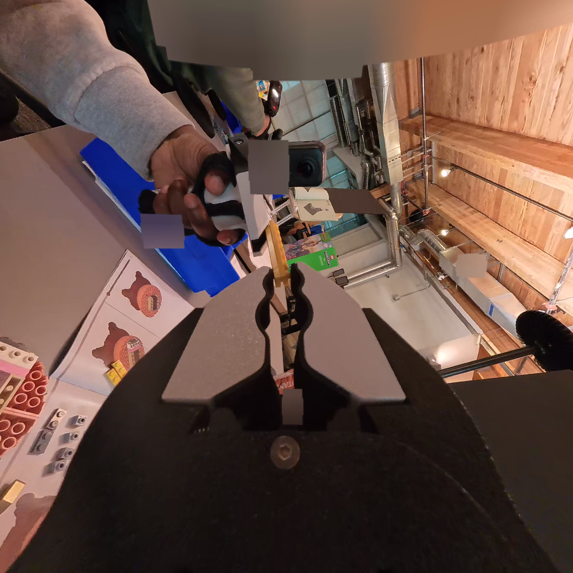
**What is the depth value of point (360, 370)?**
0.071 meters

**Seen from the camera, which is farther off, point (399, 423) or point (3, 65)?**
point (3, 65)

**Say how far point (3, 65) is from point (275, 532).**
0.371 meters

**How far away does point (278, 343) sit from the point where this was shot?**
0.847 meters

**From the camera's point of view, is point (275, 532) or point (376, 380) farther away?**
point (376, 380)

